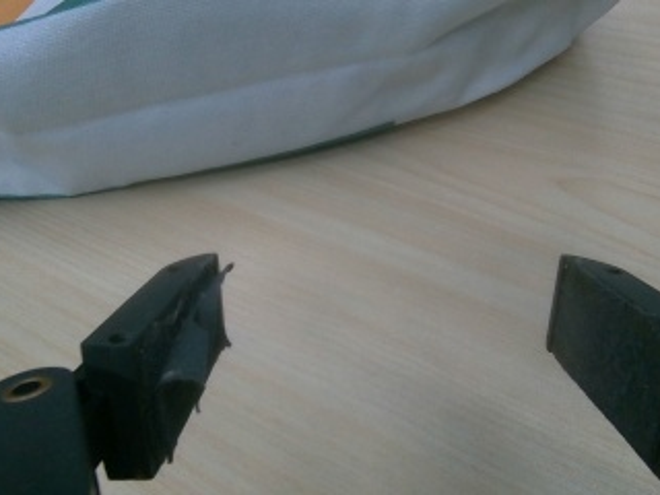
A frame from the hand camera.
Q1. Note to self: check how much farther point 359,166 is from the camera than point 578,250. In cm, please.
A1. Roughly 3.1 centimetres.

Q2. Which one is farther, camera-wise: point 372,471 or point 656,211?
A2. point 656,211

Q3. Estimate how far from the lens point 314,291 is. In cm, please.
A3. Roughly 15.7 centimetres from the viewpoint.

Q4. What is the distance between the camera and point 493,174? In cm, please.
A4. Roughly 18.0 centimetres.

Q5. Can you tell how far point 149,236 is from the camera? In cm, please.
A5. The camera is 17.9 centimetres from point 149,236.

